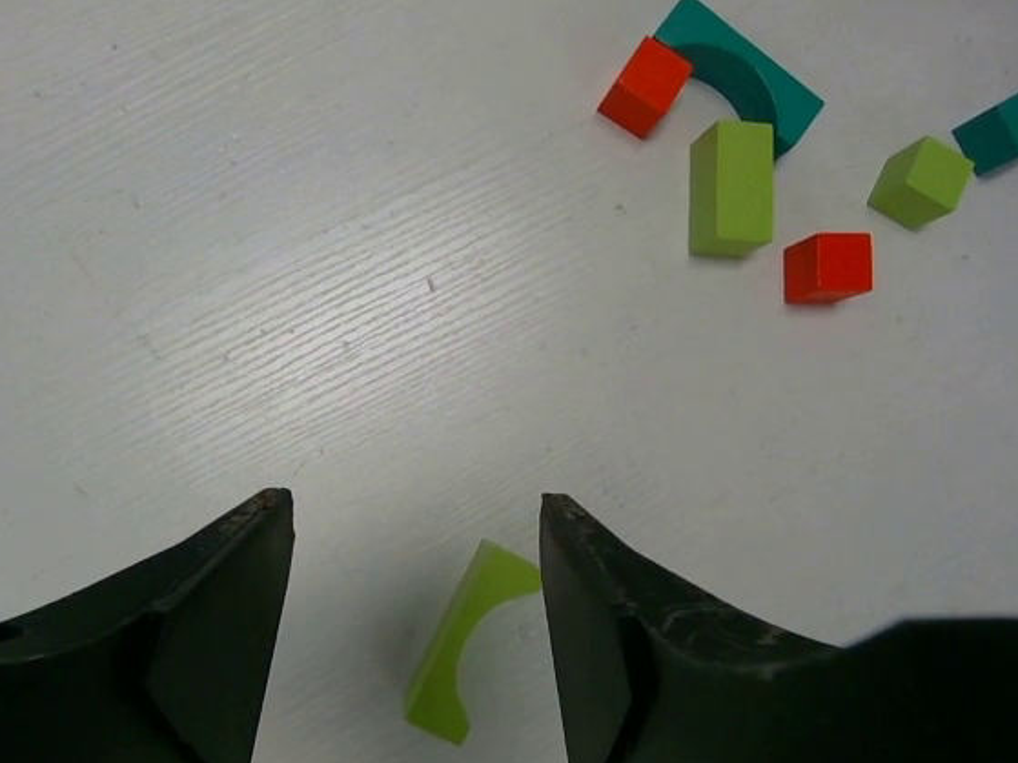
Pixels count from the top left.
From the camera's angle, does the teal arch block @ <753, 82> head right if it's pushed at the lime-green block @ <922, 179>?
yes

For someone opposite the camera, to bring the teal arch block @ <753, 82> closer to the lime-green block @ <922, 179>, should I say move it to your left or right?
left

